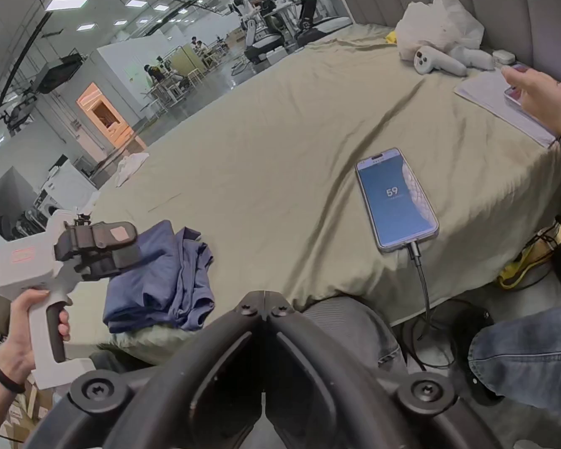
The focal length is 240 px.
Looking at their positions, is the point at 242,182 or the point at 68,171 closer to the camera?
the point at 242,182

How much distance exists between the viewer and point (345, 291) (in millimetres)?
257

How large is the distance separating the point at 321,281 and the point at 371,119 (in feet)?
0.993

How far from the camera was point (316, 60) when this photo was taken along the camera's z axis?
730 mm

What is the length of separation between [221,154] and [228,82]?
13.478 feet

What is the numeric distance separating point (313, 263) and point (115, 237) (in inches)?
9.63

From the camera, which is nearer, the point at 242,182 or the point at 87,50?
the point at 242,182

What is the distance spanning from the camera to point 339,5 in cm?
266.8

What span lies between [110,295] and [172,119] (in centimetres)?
485.9

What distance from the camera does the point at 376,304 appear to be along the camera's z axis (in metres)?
0.276

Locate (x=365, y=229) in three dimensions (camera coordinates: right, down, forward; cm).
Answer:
(10.2, 0.8, 27.5)

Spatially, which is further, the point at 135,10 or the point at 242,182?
the point at 135,10

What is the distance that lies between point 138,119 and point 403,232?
311.61 inches

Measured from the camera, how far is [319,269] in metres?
0.275

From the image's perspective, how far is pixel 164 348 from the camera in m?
0.324

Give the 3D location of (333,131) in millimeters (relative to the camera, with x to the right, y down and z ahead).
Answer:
(103, -173, 421)

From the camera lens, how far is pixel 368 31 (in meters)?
0.689

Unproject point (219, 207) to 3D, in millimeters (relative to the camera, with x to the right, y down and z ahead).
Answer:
(-118, -31, 447)

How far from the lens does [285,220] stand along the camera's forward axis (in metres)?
0.347

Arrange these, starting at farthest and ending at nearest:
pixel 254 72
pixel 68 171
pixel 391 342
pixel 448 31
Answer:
pixel 254 72 > pixel 68 171 > pixel 448 31 > pixel 391 342

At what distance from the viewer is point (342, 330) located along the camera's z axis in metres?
0.234

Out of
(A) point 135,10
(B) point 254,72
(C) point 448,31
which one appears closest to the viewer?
(C) point 448,31

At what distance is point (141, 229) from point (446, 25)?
90.2cm
